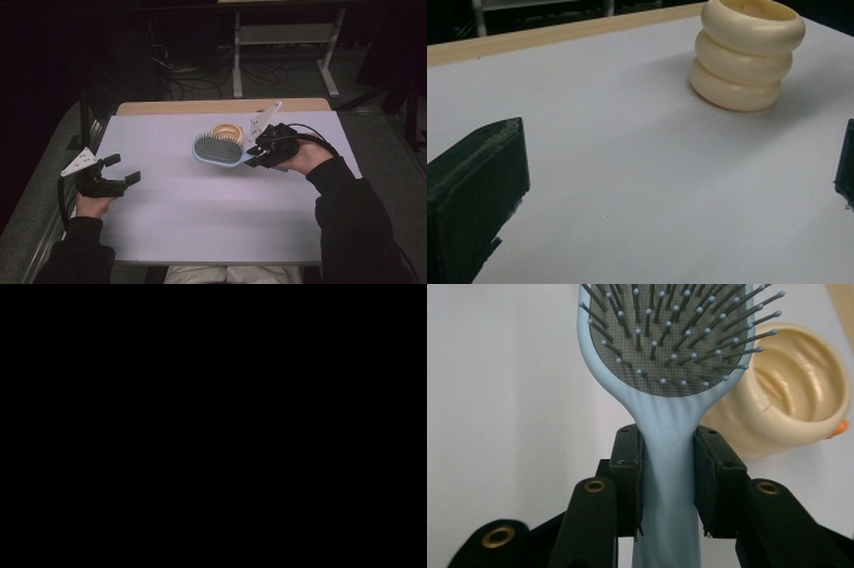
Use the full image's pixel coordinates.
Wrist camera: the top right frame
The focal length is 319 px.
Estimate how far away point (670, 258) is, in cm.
19.7
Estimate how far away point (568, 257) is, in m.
0.19
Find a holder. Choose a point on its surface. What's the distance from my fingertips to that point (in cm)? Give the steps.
Where the fingertips would meet: pixel (680, 129), depth ≈ 11.4 cm
Holder: pixel (746, 52), depth ≈ 29.3 cm
Ahead = object depth - fingertip depth = 29.3 - 11.4 = 17.9 cm
Right of the fingertips ≈ 7.6 cm
Down from the fingertips ≈ -6.0 cm
Total distance = sqrt(ahead^2 + right^2 + down^2) = sqrt(17.9^2 + 7.6^2 + (-6.0)^2) = 20.4 cm
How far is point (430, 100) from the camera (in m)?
0.28
